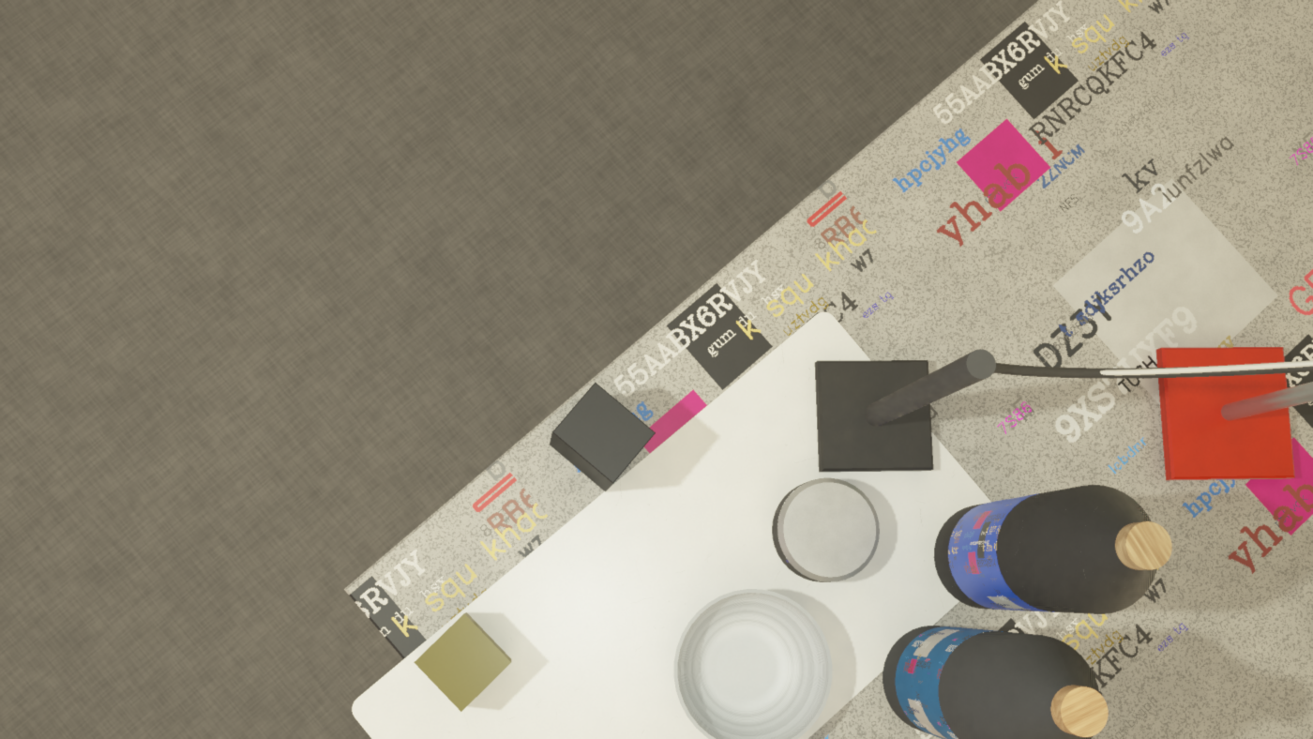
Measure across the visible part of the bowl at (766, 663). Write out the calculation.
Physical span ≈ 12.6 cm
Edges: (674, 663), (831, 663)
Span in the image = 831 − 674 = 157 px
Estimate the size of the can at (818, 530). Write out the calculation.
Physical span ≈ 8.8 cm
Edges: (772, 530), (879, 530)
Span in the image = 879 − 772 = 107 px
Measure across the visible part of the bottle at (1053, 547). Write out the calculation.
Physical span ≈ 8.5 cm
Edges: (1053, 491), (1053, 611)
Span in the image = 611 − 491 = 120 px
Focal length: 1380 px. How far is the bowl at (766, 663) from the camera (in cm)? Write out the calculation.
Distance from the camera = focal length × physical span / span in the image = 1380 × 12.6 / 157 = 110.8 cm
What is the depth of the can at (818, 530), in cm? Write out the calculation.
Distance from the camera = focal length × physical span / span in the image = 1380 × 8.8 / 107 = 113.5 cm
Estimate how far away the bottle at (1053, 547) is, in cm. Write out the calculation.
Distance from the camera = focal length × physical span / span in the image = 1380 × 8.5 / 120 = 97.8 cm
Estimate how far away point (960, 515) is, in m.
1.145
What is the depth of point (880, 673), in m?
1.149
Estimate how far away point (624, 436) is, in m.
1.061
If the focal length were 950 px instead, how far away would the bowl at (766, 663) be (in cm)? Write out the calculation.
Distance from the camera = focal length × physical span / span in the image = 950 × 12.6 / 157 = 76.2 cm
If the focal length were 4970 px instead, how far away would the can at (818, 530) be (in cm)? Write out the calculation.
Distance from the camera = focal length × physical span / span in the image = 4970 × 8.8 / 107 = 408.7 cm
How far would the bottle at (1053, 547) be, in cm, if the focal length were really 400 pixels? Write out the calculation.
Distance from the camera = focal length × physical span / span in the image = 400 × 8.5 / 120 = 28.3 cm
